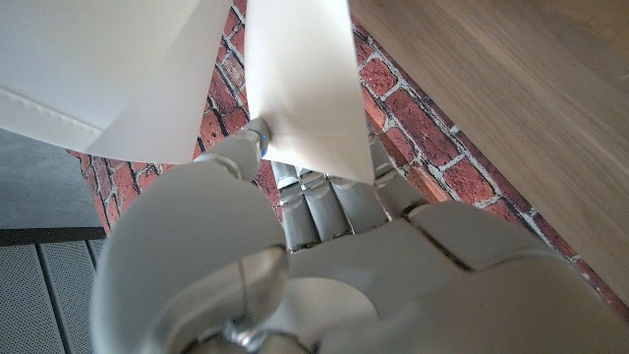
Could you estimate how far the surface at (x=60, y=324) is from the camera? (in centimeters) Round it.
95 centimeters.
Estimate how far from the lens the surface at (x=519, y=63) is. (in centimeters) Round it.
28 centimeters.
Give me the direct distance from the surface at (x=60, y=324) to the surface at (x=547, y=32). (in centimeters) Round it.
168 centimeters.
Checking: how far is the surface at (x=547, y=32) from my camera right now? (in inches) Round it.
9 inches.
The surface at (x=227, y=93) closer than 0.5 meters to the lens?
No.
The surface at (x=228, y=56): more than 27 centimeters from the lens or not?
Yes.
